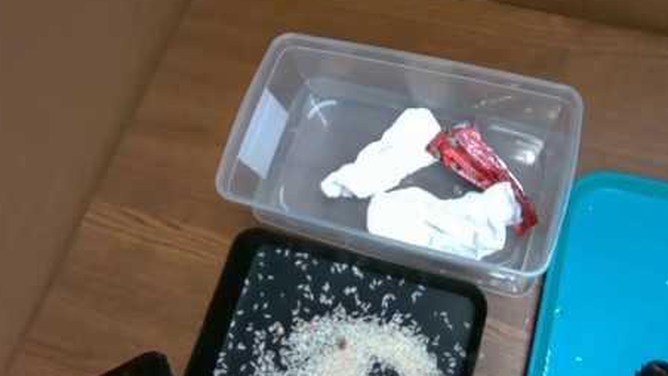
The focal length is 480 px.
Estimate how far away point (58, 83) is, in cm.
50.3
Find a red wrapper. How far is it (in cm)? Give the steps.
Position in the image: (458, 148)
Edges: (443, 130), (537, 216)
Size in pixels = sqrt((537 - 443)^2 + (216 - 130)^2) = 127 px
True size ≈ 13.2 cm
Depth = focal length * true size / size in pixels = 480 * 13.2 / 127 = 49.9 cm
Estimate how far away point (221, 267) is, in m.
0.536
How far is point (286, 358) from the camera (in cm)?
49.7
